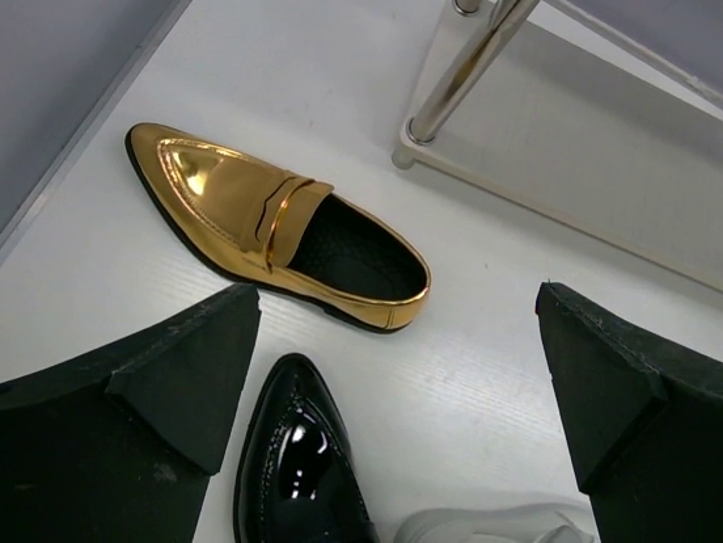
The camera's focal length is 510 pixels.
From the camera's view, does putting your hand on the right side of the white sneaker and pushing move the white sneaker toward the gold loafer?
yes
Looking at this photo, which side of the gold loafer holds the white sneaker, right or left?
right
